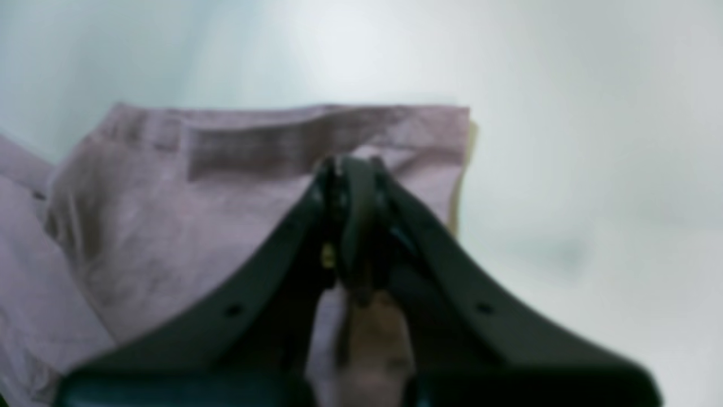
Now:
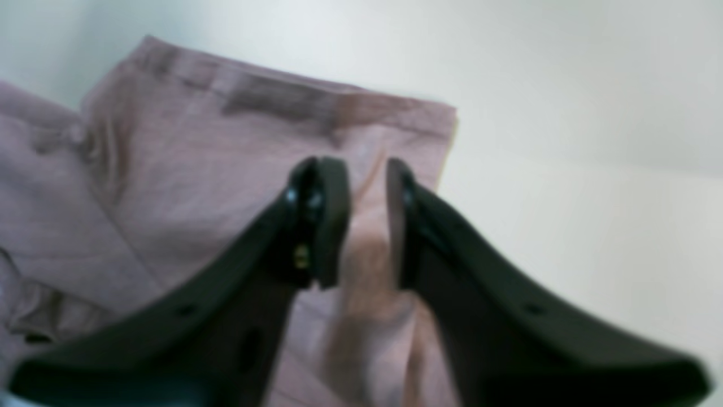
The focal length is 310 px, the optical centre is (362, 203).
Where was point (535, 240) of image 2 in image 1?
[639, 339]
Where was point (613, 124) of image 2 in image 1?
out of view
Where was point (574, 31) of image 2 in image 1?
out of view
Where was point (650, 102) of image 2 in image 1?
out of view
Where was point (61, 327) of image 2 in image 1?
out of view
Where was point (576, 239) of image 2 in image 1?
[715, 340]
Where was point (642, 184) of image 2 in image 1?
out of view
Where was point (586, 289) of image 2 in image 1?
out of view
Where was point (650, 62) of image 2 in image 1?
out of view
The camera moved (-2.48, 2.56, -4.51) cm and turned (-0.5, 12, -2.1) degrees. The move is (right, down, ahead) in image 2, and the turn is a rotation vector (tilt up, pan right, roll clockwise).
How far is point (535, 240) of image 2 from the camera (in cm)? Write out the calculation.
In image 1: (639, 339)
Lens distortion: small
Without the rotation = (639, 339) rotated by (0.5, -12, 2.1) degrees = (535, 325)
Disparity in y = 325 - 240 = 85 px
Pixels from centre = 325 - 203 = 122 px
Depth = (focal length * move down - pixels from centre * move ahead) / disparity = (310 * 2.56 - 122 * (-4.51)) / 85 = (793.6 - (-550.22)) / 85 = 1343.82 / 85 = 15.8 cm
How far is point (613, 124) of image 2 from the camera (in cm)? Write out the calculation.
In image 1: out of view, so can't triangulate
Depth by eye ~ 15.6 cm
